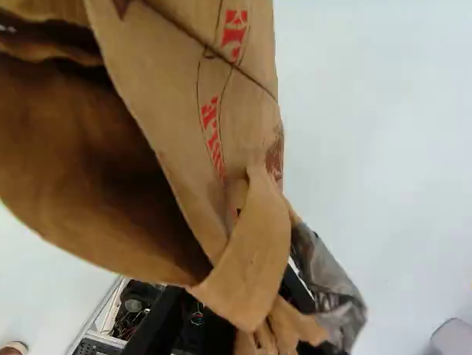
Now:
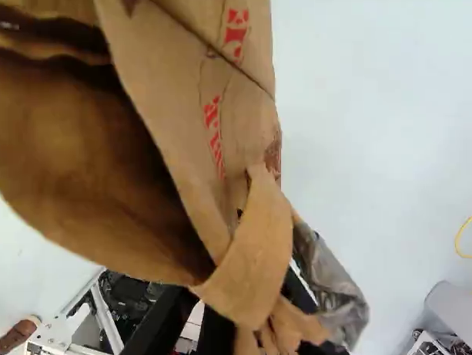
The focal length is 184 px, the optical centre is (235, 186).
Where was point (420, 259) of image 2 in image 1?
[433, 299]
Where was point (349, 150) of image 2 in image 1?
[372, 185]
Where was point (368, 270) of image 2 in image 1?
[377, 310]
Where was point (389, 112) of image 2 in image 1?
[425, 142]
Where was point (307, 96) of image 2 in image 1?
[328, 121]
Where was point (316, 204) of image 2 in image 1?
[328, 243]
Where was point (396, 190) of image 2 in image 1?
[420, 229]
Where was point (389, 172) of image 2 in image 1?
[415, 210]
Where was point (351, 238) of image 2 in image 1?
[363, 279]
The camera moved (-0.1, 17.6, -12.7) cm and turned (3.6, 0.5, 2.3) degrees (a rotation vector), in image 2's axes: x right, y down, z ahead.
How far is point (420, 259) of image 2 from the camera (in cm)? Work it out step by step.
Same point in image 1: (433, 299)
Lens distortion: too large to triangulate
Depth by eye: about 96.5 cm
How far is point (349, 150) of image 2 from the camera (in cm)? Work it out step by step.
Same point in image 1: (372, 185)
Lens distortion: small
Without the rotation = (372, 185) rotated by (-3.6, -0.5, -2.3) degrees = (370, 191)
Shift in y = 191 - 150 = 41 px
Pixels from centre = 191 - 186 = 5 px
Depth = (focal length * move down - pixels from centre * move ahead) / shift = (184 * 17.6 - 5 * (-12.7)) / 41 = (3238.4 - (-63.5)) / 41 = 3301.9 / 41 = 80.5 cm
